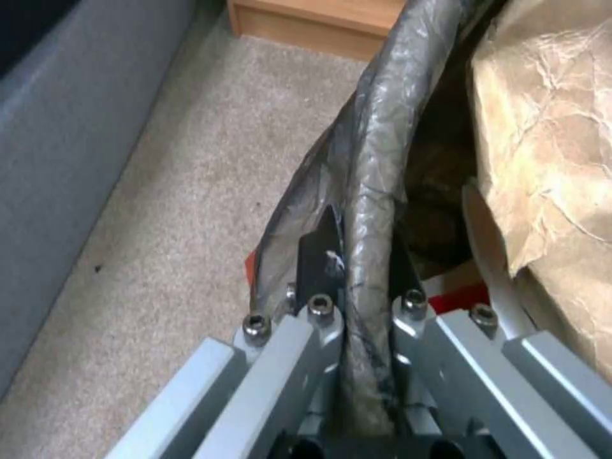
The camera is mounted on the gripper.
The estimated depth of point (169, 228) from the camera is 43.7 cm.
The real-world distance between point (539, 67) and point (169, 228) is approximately 42.5 cm.
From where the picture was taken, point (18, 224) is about 33.5 cm away.
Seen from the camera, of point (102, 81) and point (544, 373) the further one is point (102, 81).
